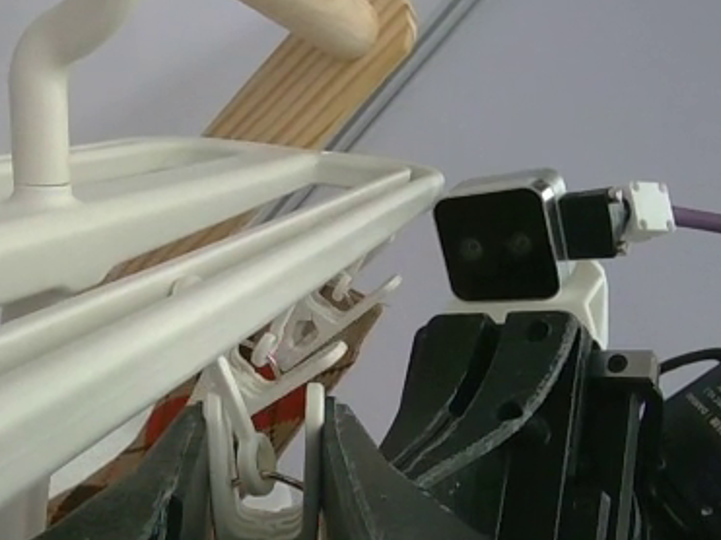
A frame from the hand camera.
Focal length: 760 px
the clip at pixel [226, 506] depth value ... 13 cm
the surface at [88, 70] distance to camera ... 65 cm
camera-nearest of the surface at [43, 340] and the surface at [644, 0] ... The surface at [43, 340]
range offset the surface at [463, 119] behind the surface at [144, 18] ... 34 cm
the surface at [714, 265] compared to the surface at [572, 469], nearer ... The surface at [572, 469]
